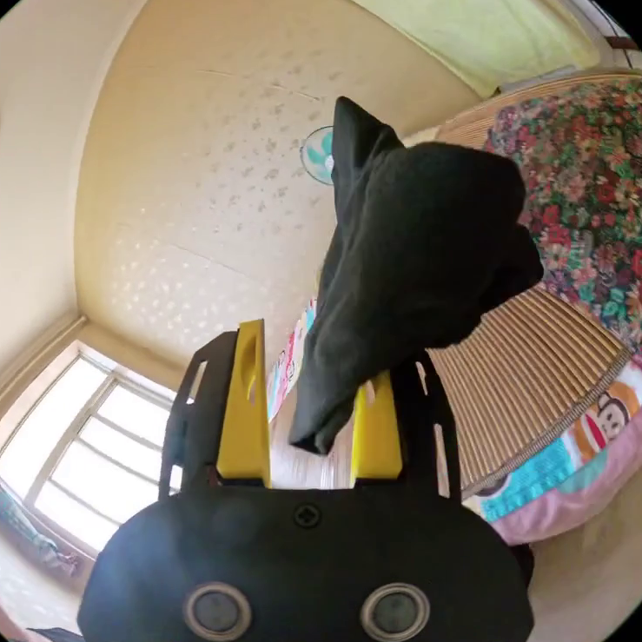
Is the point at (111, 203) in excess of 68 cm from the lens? Yes
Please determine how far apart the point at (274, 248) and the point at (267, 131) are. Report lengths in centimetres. 85.6 cm
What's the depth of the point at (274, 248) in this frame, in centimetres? 179.2 cm
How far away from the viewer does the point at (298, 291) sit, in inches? 78.0 in
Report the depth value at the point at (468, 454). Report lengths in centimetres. 26.4 cm
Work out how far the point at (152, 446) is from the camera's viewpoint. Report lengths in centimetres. 191.0 cm
